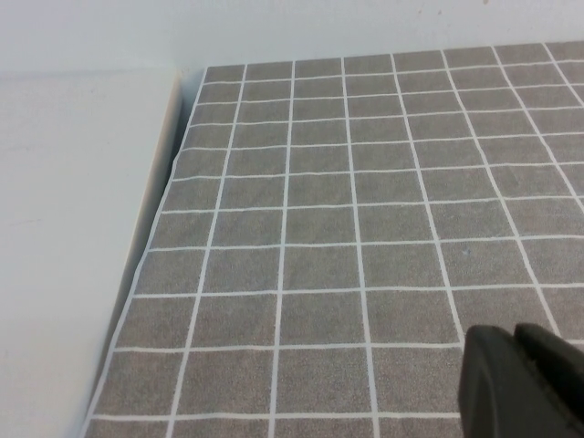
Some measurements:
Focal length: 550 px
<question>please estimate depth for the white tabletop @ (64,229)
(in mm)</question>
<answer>It's about 390 mm away.</answer>
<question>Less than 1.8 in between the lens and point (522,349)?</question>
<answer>no</answer>
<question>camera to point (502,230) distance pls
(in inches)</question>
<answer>Roughly 14.0 in from the viewpoint.</answer>
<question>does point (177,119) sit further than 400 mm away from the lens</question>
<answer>yes</answer>
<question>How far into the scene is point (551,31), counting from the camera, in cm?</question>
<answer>Approximately 57.2 cm.</answer>
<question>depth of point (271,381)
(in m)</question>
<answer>It's roughly 0.281 m from the lens.</answer>
